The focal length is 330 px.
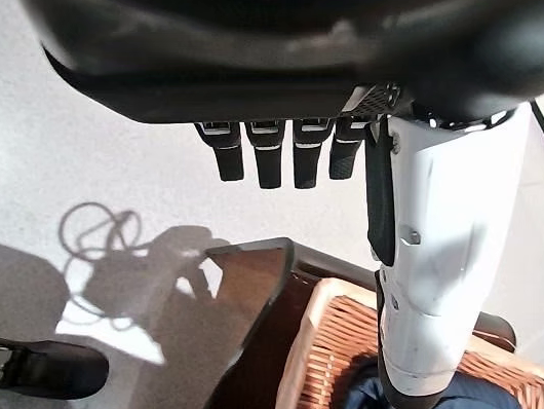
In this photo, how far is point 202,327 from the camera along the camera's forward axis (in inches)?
19.38

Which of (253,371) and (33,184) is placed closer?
(253,371)

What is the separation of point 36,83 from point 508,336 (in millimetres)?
677

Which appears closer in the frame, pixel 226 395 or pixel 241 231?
pixel 226 395

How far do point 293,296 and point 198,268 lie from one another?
0.328 m

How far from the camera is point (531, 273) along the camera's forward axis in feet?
2.877

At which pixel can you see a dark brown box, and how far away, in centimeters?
[246,345], 23.8 centimeters

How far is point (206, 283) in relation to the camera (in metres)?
0.517

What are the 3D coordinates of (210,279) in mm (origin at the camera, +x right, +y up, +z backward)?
(-95, -117, -522)

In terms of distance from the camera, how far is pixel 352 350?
20.2 cm

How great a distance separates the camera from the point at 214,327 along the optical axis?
498 mm

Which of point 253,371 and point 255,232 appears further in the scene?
point 255,232

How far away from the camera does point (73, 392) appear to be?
1.282ft

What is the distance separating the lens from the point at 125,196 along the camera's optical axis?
1.674 ft

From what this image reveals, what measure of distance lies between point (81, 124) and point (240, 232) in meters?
0.295

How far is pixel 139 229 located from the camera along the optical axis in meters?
0.502

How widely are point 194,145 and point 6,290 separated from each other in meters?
0.328

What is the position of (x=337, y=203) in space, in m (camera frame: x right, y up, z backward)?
(0.136, 0.001, -0.674)
